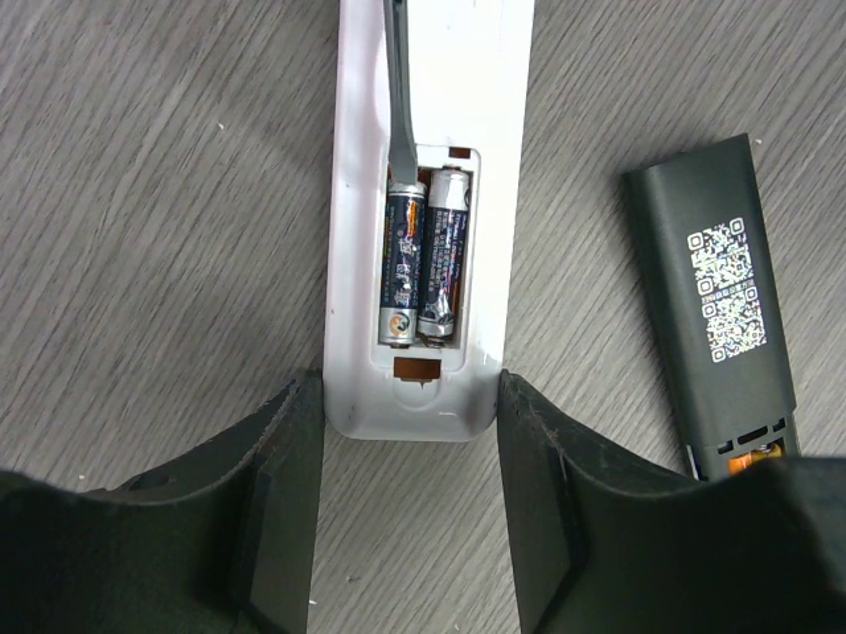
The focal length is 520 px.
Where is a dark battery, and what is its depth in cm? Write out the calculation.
Pixel: (406, 198)
Endpoints: (394, 345), (407, 185)
Span in the image = √((407 - 394)² + (345 - 185)²) = 161 px
Physical span ≈ 4.1 cm
Distance = focal length × physical span / span in the image = 520 × 4.1 / 161 = 13.2 cm
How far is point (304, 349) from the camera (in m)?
0.150
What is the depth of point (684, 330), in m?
0.153
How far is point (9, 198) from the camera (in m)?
0.133
